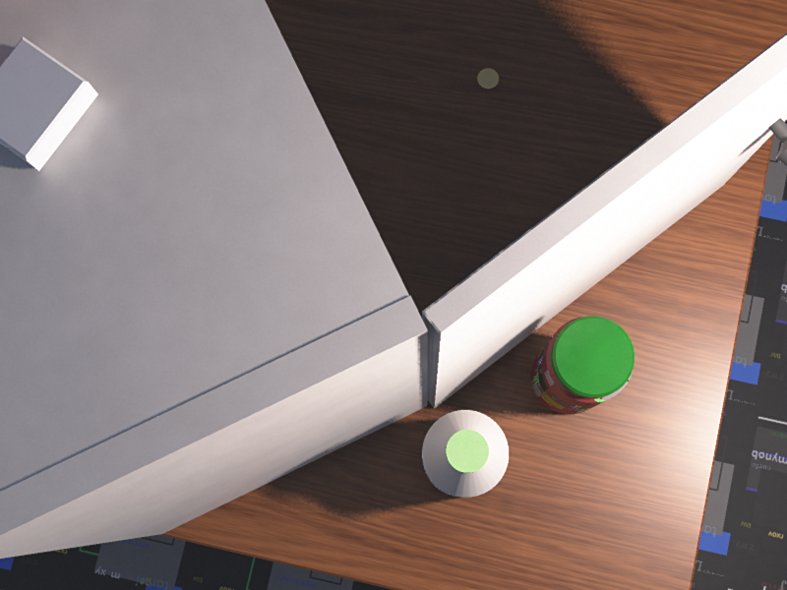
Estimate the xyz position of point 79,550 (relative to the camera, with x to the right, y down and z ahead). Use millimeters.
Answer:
(-426, 346, 1617)

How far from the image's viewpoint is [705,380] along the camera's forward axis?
0.99 meters

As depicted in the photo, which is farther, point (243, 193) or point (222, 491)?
point (222, 491)

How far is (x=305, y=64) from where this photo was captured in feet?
3.43

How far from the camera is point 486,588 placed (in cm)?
96.9

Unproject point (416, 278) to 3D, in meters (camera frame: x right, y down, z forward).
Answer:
(0.020, -0.014, 1.012)

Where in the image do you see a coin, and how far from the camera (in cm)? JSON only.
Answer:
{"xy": [488, 79], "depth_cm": 103.8}

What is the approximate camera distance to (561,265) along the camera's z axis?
2.078 feet

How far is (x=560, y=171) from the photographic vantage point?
1024 millimetres

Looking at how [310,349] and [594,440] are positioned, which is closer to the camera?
[310,349]

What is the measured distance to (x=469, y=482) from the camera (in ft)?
2.82

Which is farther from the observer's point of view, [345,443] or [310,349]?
[345,443]

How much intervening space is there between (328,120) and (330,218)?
0.51m

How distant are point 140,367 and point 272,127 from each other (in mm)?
126

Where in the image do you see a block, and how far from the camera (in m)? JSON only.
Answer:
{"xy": [38, 102], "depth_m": 0.537}

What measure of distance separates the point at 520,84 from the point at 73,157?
56.4 centimetres

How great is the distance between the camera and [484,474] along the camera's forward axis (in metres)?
0.86

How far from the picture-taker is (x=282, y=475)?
0.98 metres

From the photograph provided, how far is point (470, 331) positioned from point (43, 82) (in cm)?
24.1
